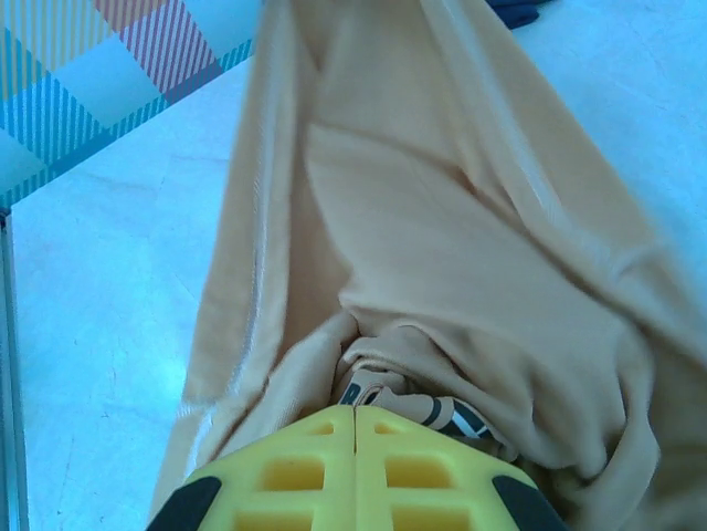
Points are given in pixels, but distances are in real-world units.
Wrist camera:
### Kindly provide the distance between pixel (393, 451) and pixel (138, 510).
Approx. 29 centimetres.

### Kindly provide the distance between pixel (27, 147) and pixel (127, 347).
Approx. 35 centimetres.

### Kindly provide the distance between pixel (396, 464) and pixel (583, 253).
Approx. 17 centimetres.

### What's the depth of pixel (27, 147) in this frame?
Approx. 53 centimetres.

### What's farther from the viewpoint: pixel (396, 464) or pixel (138, 510)?
Pixel (138, 510).

### Tell me the distance between the camera and pixel (393, 451).
Approx. 7 centimetres.

### Compare the depth of pixel (583, 253) and pixel (658, 134); which is closer to the camera?
Pixel (583, 253).

